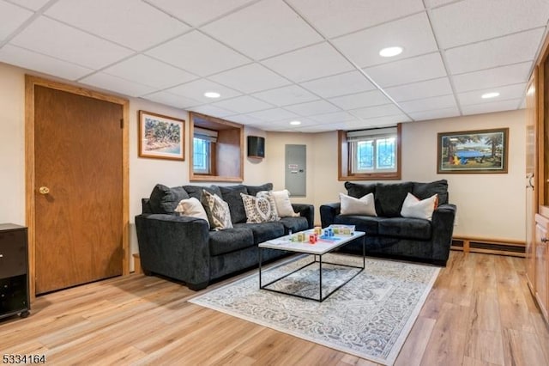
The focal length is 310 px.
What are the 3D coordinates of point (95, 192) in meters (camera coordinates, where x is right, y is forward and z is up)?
(-1.79, 3.11, -0.09)

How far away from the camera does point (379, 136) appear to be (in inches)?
210

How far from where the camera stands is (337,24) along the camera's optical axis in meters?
1.89

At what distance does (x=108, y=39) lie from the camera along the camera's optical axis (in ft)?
6.73

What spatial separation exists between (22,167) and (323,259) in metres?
3.24

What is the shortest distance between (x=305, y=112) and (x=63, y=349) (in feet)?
11.4

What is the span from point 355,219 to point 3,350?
3.55m

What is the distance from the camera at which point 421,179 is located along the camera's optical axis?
190 inches

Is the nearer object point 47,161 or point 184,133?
point 47,161

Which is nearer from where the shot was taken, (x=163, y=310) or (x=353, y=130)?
(x=163, y=310)

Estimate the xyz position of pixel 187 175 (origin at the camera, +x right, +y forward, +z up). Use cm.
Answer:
(-114, 409, 10)

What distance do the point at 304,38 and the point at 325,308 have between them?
1.95 metres

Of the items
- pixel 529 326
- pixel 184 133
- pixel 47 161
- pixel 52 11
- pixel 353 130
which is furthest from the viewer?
pixel 353 130

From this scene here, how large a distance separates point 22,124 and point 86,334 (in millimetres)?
1813

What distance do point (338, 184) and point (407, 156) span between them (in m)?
1.24

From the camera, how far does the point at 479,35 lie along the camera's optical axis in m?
2.03

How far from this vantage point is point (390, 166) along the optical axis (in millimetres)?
5270

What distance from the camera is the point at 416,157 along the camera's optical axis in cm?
487

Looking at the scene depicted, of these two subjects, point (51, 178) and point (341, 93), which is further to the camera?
point (341, 93)

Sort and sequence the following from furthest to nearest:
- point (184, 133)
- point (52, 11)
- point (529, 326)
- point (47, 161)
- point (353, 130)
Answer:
1. point (353, 130)
2. point (184, 133)
3. point (47, 161)
4. point (529, 326)
5. point (52, 11)

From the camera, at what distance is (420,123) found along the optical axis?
15.8 ft

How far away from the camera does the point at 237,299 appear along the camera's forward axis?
2584 millimetres

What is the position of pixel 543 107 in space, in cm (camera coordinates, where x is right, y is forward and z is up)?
(203, 235, 57)
